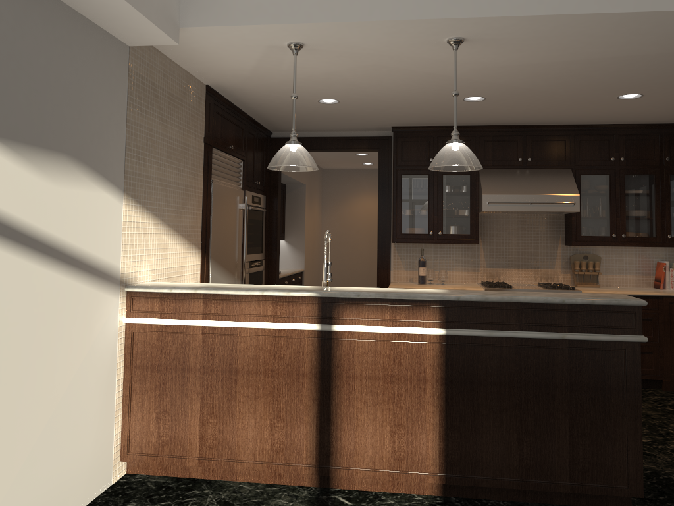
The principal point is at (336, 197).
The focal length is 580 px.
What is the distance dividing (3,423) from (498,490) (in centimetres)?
244

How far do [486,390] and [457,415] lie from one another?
0.20 meters

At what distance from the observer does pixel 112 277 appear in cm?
323

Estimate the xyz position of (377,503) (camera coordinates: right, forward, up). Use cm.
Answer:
(21, 305, -160)

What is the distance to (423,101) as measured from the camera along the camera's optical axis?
16.7 feet

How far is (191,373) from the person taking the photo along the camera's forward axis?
3.31 metres

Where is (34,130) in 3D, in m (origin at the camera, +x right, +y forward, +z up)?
(-1.33, 2.56, 0.30)

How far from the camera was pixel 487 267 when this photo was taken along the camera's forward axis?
249 inches

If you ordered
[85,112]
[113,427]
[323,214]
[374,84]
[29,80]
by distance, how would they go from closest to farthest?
[29,80] → [85,112] → [113,427] → [374,84] → [323,214]

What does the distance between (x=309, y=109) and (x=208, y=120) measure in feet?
3.71

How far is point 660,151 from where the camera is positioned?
5.90m

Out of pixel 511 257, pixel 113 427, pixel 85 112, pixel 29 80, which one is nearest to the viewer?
pixel 29 80

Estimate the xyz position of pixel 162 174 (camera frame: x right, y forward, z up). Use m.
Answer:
(-1.16, 3.86, 0.15)

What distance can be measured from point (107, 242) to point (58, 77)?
923mm

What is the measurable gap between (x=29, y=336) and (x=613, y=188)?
5.42 meters

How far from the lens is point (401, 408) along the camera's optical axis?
314 centimetres

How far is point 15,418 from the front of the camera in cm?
245

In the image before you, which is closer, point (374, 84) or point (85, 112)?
point (85, 112)

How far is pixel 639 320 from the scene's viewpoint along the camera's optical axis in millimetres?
3007

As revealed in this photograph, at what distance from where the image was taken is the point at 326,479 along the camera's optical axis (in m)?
3.24

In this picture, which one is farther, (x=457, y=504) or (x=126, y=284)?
(x=126, y=284)

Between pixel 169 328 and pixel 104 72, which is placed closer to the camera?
pixel 104 72

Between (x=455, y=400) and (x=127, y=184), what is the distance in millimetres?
2209
